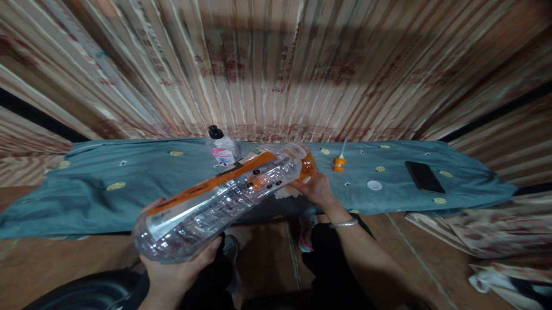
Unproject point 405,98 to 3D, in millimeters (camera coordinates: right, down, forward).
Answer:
(865, -517, 894)

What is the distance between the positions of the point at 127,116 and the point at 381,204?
4.531 feet

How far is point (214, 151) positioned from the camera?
363 millimetres

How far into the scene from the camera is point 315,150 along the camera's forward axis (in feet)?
1.82

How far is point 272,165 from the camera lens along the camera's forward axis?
0.16 meters

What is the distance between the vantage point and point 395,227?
2.611ft

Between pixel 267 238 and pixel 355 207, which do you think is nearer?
pixel 355 207

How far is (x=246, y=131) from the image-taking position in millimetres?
1059

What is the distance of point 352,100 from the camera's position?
86.4 cm

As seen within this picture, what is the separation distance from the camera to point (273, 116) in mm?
950

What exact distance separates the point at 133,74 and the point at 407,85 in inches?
57.70

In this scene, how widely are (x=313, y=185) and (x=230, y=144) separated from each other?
0.27 metres

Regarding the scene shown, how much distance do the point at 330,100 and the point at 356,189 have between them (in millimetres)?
760

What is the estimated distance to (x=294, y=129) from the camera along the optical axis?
42.39 inches

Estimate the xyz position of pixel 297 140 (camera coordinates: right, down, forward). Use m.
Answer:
(0.217, -0.199, 1.149)

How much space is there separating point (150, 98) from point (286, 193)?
3.211ft

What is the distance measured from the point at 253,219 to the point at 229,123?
839mm

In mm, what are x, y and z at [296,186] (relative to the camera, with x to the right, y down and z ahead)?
(58, 86, 316)

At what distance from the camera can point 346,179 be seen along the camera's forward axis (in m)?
0.47
